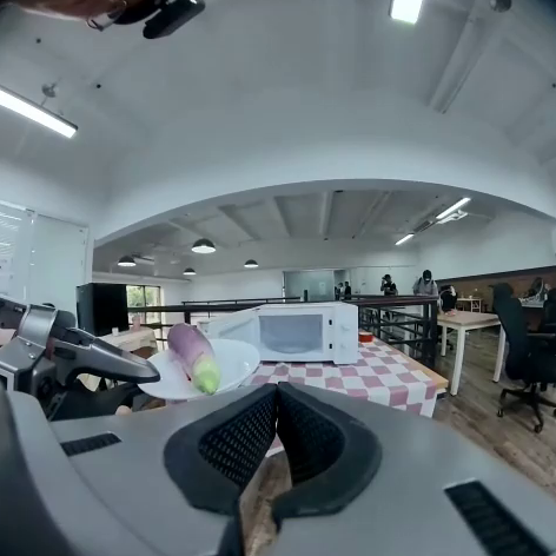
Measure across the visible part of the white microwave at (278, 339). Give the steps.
Real size ≈ 25.6 cm
Opposite edges: (278, 304), (278, 361)
Size in pixels = 361 - 304 = 57 px
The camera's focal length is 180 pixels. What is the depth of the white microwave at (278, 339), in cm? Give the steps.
Distance from the camera = focal length · real size / size in pixels = 180 · 25.6 / 57 = 80.8 cm
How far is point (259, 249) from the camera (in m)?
6.160
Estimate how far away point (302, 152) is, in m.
1.571
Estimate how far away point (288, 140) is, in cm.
160.2
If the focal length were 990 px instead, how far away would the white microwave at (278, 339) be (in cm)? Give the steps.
Distance from the camera = focal length · real size / size in pixels = 990 · 25.6 / 57 = 444.6 cm
